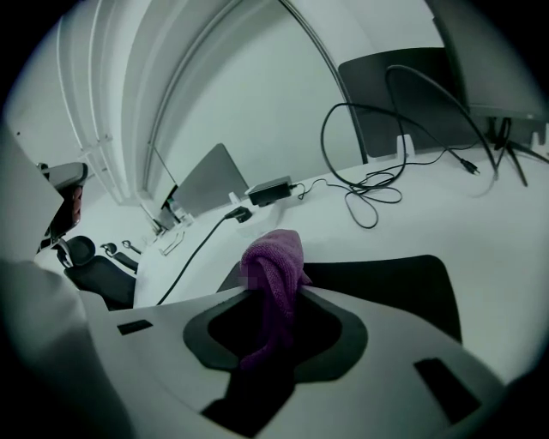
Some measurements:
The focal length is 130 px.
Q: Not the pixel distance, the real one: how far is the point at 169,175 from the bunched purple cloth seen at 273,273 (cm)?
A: 186.0
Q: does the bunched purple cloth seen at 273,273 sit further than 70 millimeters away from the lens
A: yep
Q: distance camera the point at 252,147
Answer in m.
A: 0.683
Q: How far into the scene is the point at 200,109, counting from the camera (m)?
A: 0.626
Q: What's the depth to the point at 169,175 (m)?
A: 1.273
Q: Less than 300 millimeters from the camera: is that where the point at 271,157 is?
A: nope
